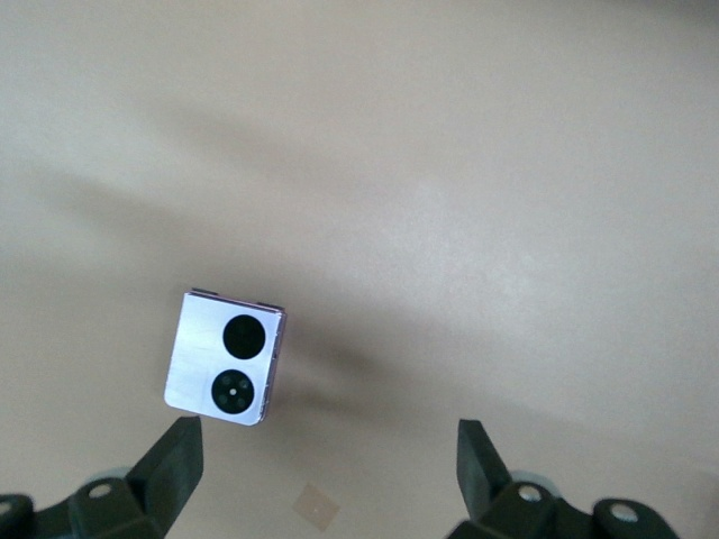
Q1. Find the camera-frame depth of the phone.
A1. 313 millimetres

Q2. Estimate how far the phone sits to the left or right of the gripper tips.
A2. left 87 millimetres

